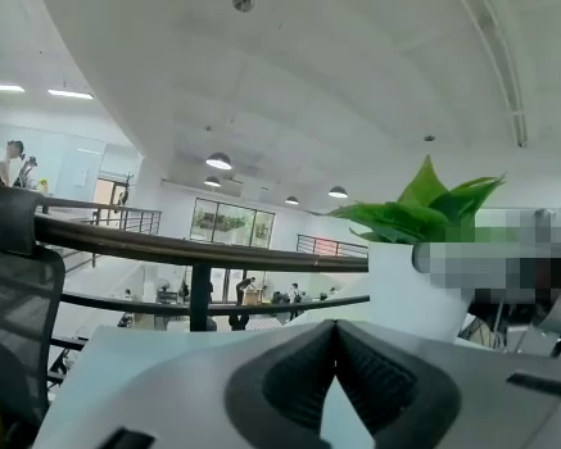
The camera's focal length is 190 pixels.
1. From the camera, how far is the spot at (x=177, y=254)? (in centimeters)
59.4 centimeters.
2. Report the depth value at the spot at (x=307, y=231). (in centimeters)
808.5 centimeters.
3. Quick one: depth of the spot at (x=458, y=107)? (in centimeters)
200.6 centimeters.
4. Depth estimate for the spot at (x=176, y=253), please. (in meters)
0.593 meters.
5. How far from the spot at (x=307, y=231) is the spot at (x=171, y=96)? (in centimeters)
642.5 centimeters.
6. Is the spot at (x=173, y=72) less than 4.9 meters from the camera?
Yes.
